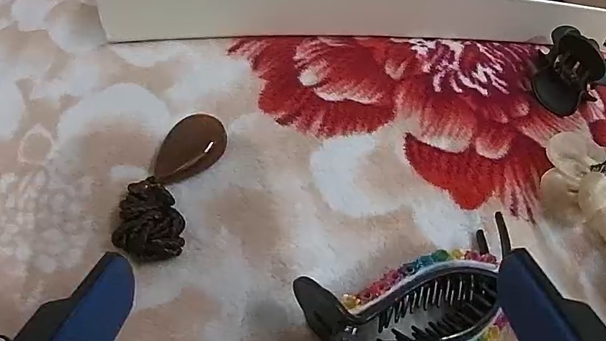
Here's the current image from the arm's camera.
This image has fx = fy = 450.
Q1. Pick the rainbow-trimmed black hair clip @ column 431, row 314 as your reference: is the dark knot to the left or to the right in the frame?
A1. Left

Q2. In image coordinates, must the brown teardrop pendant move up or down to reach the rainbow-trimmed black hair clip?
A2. Down

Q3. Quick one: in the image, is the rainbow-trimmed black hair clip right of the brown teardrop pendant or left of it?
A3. Right

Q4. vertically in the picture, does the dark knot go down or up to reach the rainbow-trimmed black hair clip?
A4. Down

